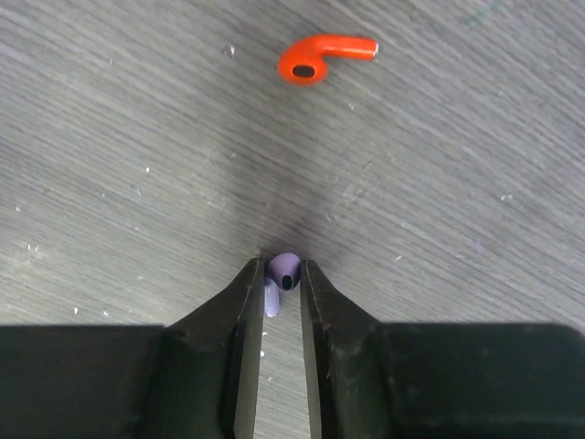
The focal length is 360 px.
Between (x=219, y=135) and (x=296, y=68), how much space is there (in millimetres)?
38

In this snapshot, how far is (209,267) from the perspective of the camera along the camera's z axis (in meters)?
0.153

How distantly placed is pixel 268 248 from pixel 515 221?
0.102 meters

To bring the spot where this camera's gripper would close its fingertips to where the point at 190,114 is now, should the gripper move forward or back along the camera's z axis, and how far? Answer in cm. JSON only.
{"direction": "back", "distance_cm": 2.3}

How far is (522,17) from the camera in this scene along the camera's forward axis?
115 mm

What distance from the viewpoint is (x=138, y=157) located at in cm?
13.2

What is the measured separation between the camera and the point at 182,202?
0.140m

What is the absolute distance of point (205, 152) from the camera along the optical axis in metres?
0.132

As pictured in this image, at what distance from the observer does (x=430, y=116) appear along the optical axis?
12.7 cm

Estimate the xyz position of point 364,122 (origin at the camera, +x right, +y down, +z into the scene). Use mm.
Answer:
(27, -36, 128)

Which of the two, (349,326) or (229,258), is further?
(229,258)

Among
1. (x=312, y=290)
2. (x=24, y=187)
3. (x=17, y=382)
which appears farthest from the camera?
(x=24, y=187)

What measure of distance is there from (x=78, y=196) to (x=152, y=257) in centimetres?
3.7

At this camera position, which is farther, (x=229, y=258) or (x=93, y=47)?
(x=229, y=258)

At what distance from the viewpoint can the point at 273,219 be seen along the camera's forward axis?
0.144 metres

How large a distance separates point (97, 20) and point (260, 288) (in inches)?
3.94

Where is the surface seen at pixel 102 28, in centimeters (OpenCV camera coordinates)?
(-5.9, -6.3, 11.4)

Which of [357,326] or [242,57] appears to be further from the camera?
[242,57]

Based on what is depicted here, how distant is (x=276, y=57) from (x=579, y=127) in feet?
0.370

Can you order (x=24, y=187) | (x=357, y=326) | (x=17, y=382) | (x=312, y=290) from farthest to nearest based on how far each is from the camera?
(x=24, y=187) > (x=312, y=290) > (x=357, y=326) > (x=17, y=382)

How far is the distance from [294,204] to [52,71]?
9.5 cm

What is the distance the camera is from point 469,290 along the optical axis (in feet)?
0.525

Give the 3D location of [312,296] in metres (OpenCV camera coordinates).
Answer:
(0.007, 0.021, 0.102)

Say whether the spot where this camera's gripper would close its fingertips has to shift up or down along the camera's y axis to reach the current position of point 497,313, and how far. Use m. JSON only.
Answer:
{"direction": "down", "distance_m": 0.024}

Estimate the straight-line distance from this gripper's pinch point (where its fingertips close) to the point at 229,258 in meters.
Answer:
0.022

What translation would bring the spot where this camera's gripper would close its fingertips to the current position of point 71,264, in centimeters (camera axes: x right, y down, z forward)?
(-8.9, 0.0, 0.2)

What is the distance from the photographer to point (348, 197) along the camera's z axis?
14.0 cm
